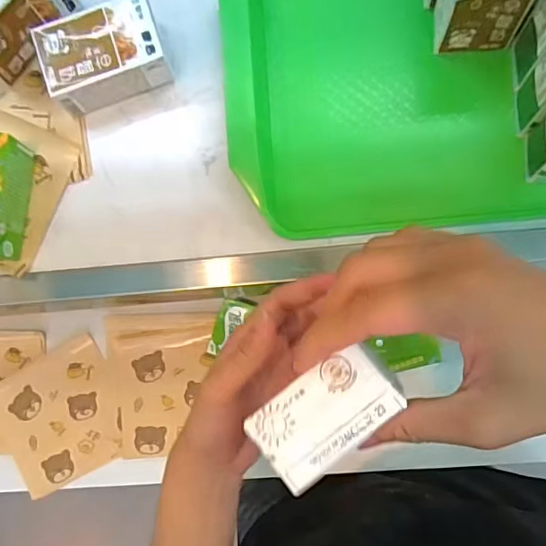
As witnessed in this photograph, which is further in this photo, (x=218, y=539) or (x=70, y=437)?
(x=70, y=437)

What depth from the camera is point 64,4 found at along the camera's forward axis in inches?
21.20

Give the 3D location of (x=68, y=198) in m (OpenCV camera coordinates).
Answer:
(-0.195, -0.067, 0.522)

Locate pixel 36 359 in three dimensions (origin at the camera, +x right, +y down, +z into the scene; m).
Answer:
(-0.281, 0.105, 0.618)

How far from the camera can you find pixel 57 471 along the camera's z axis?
1.915 ft

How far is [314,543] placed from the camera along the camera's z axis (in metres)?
0.368

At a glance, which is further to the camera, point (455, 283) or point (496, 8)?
point (496, 8)

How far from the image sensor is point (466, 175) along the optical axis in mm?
514

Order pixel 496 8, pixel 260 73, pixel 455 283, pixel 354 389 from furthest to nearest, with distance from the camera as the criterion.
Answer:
pixel 260 73 > pixel 496 8 > pixel 354 389 > pixel 455 283

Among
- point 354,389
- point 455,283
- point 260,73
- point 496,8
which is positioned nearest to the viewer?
point 455,283

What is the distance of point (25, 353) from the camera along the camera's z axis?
0.619m

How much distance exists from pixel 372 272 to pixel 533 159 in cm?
32.3

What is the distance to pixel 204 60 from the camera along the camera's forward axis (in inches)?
21.34

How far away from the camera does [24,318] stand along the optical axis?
2.034 feet

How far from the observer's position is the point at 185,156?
52.2cm

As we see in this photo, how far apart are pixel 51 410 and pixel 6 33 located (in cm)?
38.3

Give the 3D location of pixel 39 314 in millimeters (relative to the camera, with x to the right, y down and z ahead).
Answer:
(-276, 52, 623)

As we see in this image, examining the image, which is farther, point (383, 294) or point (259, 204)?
point (259, 204)

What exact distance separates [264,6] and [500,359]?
0.439 m

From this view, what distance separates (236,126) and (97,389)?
332mm

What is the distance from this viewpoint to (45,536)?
56.29 inches

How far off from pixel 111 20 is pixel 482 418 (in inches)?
18.41

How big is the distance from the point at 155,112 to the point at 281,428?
39.8cm
